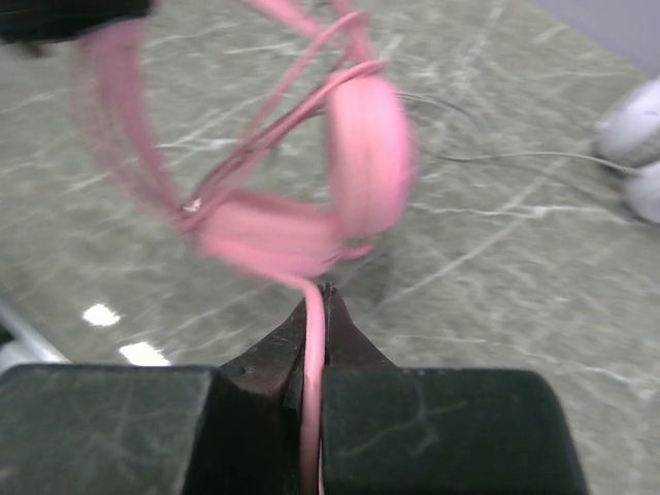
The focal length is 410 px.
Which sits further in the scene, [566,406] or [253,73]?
[253,73]

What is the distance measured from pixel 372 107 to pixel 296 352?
17.8 centimetres

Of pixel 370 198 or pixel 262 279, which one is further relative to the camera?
pixel 262 279

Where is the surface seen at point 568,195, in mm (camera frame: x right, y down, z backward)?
(275, -59, -479)

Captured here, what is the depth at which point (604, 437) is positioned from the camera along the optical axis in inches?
15.73

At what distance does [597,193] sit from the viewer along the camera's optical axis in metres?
0.481

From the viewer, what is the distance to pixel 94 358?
0.395 m

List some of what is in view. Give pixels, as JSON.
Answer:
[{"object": "pink cable", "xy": [311, 340]}, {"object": "blurred headset", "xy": [299, 207]}]

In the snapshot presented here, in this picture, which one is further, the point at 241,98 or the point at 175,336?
the point at 241,98

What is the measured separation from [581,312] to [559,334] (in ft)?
0.120

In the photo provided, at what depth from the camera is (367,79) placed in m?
0.239

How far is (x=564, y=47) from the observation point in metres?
0.546

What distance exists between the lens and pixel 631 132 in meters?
0.426

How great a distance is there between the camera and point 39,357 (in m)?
0.393

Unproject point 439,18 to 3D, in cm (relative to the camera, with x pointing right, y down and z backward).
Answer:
(13.9, -31.0, -54.8)

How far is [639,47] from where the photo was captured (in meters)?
0.529

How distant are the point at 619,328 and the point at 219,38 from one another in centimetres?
58.5
